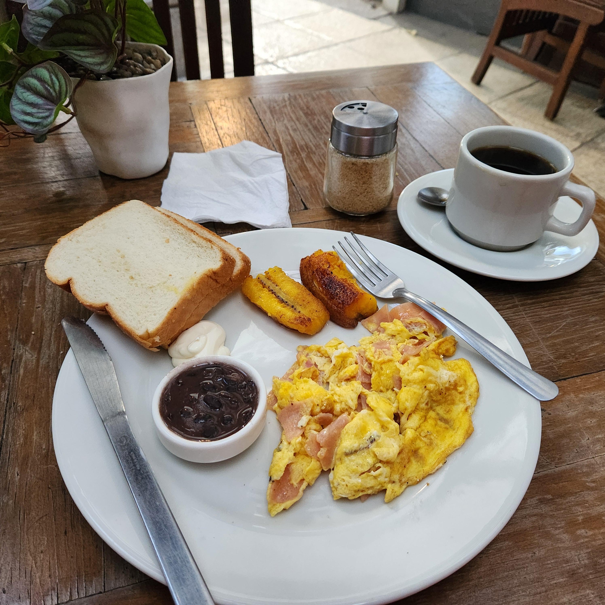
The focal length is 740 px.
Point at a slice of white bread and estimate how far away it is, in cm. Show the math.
Position in the image: (142, 270)
Opposite edges: (51, 249), (229, 292)
Span in the image = sqrt((229 - 51)^2 + (292 - 249)^2) = 183 px
True span ≈ 12.5 cm
Distance from the camera = focal length * true span / span in the image = 740 * 12.5 / 183 = 50.5 cm
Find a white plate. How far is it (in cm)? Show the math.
Position in the image: (489, 261)
Opposite edges: (397, 213), (589, 261)
Span in the image = sqrt((589 - 397)^2 + (261 - 213)^2) = 198 px
True span ≈ 14.5 cm
Distance from the camera = focal length * true span / span in the image = 740 * 14.5 / 198 = 54.2 cm
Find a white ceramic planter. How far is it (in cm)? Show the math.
Position in the image: (127, 121)
Opposite edges: (120, 177), (136, 42)
Span in the image = sqrt((136 - 120)^2 + (177 - 42)^2) = 136 px
True span ≈ 10.6 cm
Distance from the camera = focal length * true span / span in the image = 740 * 10.6 / 136 = 57.7 cm
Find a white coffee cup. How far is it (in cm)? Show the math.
Position in the image: (512, 193)
Opposite edges: (449, 196), (591, 190)
Span in the image = sqrt((591 - 449)^2 + (196 - 190)^2) = 142 px
True span ≈ 10.1 cm
Distance from the camera = focal length * true span / span in the image = 740 * 10.1 / 142 = 52.6 cm
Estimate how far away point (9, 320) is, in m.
0.496
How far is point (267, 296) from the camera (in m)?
0.500
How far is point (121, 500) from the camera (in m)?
0.393
